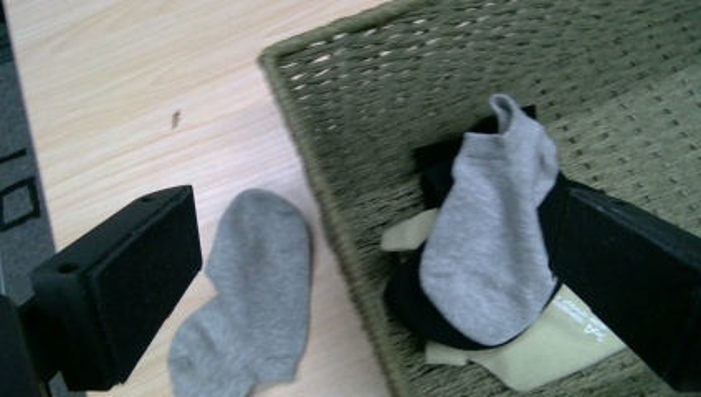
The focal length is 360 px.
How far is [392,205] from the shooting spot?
0.252 metres

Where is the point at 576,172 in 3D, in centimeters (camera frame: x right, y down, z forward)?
(16.1, -1.9, 25.4)

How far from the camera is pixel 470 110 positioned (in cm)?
27.1

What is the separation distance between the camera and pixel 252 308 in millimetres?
244

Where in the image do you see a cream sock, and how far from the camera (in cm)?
(546, 351), 21.1 cm

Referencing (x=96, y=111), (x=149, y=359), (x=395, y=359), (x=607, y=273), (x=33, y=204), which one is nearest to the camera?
(x=607, y=273)

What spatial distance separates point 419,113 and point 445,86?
0.028 metres

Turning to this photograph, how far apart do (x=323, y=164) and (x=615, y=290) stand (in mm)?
207

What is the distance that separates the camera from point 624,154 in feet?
0.840

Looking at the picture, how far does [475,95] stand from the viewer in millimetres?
273

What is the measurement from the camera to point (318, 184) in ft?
0.458

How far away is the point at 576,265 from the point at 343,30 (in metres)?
0.132

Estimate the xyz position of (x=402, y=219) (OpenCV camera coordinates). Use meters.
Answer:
(0.036, 0.014, 0.250)

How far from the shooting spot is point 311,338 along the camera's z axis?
0.780 ft

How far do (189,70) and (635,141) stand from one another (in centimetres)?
34.7

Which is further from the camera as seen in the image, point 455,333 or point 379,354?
point 455,333

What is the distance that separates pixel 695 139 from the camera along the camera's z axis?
25.7cm

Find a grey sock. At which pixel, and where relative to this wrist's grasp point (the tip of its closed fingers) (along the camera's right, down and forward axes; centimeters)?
[486,224], offset (6.8, 1.2, 9.2)
